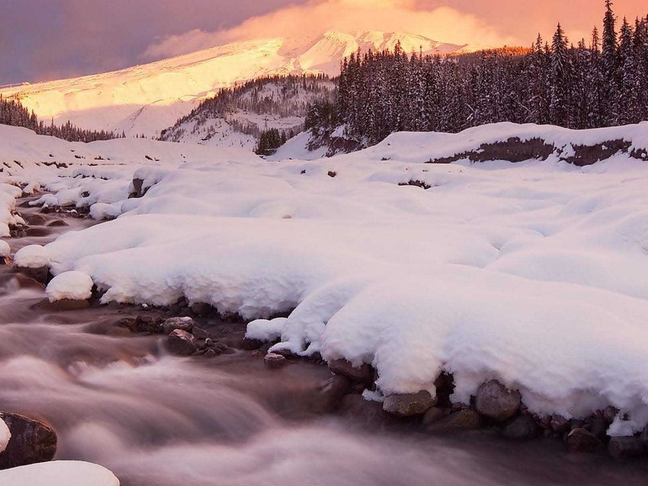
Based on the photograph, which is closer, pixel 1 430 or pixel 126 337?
pixel 1 430

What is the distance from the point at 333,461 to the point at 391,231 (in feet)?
25.2

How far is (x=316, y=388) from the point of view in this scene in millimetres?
7965

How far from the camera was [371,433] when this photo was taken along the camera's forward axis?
6.95 metres

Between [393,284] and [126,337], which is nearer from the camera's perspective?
[393,284]

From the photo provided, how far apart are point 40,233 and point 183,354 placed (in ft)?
49.4

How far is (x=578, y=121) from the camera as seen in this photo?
6690 cm

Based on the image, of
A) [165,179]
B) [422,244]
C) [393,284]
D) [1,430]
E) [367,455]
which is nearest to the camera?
[1,430]

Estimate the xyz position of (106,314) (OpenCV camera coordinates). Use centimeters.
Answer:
(-435, 140, 1113)

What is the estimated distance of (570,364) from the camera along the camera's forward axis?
6.39 meters

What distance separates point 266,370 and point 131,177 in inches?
1386

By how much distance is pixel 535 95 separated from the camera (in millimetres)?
69100

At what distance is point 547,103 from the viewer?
217ft

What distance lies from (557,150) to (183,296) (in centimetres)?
3470

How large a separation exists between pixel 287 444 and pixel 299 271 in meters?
3.85

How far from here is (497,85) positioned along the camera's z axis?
75.8m

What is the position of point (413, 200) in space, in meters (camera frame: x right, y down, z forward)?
(3.18, -1.55, 19.08)

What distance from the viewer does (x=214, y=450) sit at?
23.2 ft

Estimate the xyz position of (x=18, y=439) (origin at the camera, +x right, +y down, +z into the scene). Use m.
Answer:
(-2.96, 1.88, 5.52)

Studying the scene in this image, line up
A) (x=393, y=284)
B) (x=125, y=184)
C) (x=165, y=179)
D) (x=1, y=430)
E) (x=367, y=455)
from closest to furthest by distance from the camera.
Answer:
(x=1, y=430)
(x=367, y=455)
(x=393, y=284)
(x=165, y=179)
(x=125, y=184)

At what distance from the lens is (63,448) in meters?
6.80

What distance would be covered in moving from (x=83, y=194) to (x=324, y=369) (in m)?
29.5

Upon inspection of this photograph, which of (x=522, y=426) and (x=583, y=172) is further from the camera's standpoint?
(x=583, y=172)
